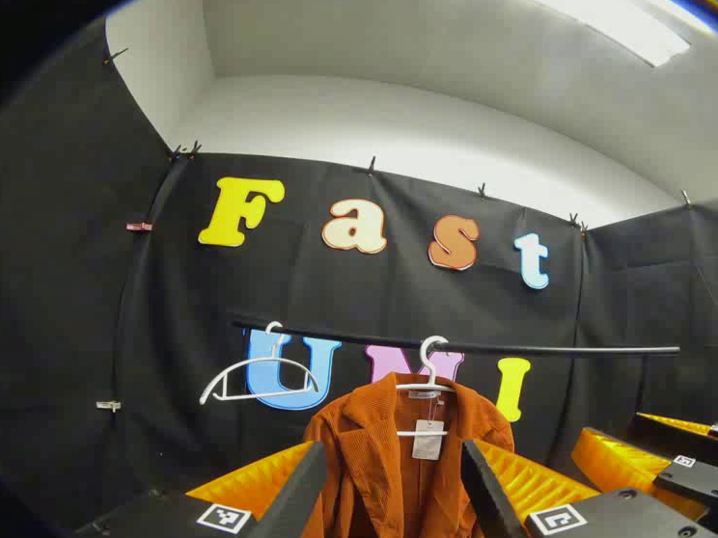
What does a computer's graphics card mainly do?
Renders images for display

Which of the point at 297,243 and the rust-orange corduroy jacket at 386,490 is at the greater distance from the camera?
point at 297,243

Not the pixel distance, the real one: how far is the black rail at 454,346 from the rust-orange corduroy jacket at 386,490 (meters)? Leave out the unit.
0.295

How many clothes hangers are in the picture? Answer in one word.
Two

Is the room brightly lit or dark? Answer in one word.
Bright

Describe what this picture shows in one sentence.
A gripper with orange-yellow ribbed fingers is in front of a brown-orange garment hanging from a rail, with colorful letters on a black cloth backdrop behind it.

